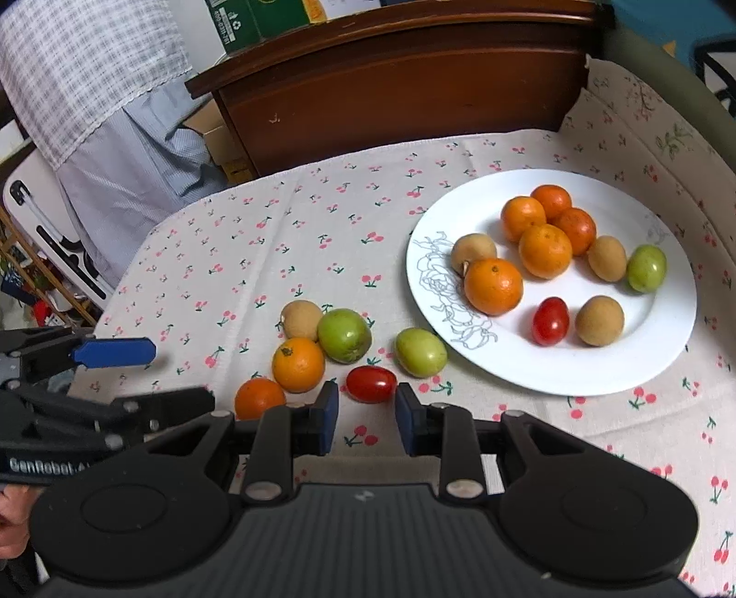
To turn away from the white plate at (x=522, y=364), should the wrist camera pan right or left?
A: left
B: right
A
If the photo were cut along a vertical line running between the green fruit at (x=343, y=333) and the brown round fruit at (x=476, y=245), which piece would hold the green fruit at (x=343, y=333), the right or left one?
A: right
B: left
B
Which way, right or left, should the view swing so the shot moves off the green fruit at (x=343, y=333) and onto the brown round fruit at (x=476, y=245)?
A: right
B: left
A
